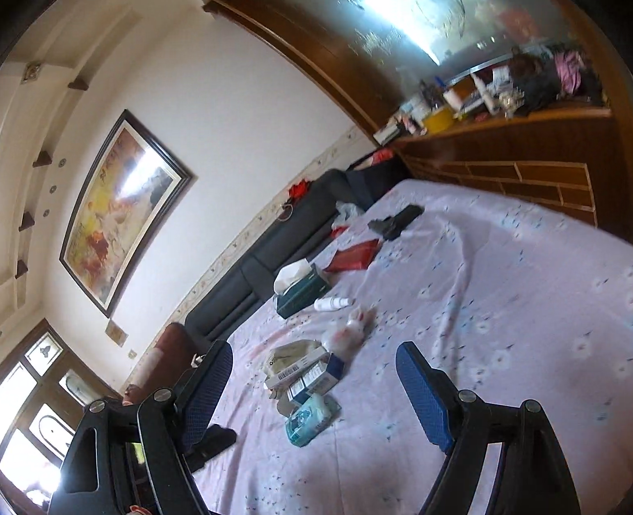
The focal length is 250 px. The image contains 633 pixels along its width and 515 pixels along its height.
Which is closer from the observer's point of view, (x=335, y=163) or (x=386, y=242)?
(x=386, y=242)

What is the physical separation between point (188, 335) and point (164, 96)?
6.806 feet

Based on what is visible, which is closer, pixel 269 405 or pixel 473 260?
pixel 473 260

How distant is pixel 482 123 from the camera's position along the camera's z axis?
43.7 centimetres

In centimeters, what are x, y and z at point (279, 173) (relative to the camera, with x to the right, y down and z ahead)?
(-27.2, -61.7, 177.8)

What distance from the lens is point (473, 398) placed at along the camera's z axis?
62mm

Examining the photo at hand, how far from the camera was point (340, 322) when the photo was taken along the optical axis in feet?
1.558

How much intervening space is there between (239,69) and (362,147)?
1.132 meters

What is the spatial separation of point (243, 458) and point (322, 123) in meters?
1.894

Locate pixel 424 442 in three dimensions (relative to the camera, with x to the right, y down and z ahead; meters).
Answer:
(0.110, 0.182, 0.185)

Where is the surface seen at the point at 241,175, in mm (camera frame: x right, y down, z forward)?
(-559, -621, 1760)

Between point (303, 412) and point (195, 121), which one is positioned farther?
point (195, 121)

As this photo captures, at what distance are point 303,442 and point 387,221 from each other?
1.703 feet

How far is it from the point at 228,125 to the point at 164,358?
1.921 m

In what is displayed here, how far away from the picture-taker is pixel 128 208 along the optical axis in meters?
1.745

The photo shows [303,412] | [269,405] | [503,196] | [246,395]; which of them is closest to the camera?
[303,412]

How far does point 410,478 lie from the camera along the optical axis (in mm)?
160

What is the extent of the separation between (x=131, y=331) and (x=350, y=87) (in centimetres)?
301.3

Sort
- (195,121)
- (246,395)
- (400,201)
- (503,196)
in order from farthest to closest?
(195,121), (400,201), (246,395), (503,196)

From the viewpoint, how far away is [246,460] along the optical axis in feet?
1.063

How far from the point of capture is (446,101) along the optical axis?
2.018ft

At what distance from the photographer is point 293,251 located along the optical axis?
168.6 centimetres

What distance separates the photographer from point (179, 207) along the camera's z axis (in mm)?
1799
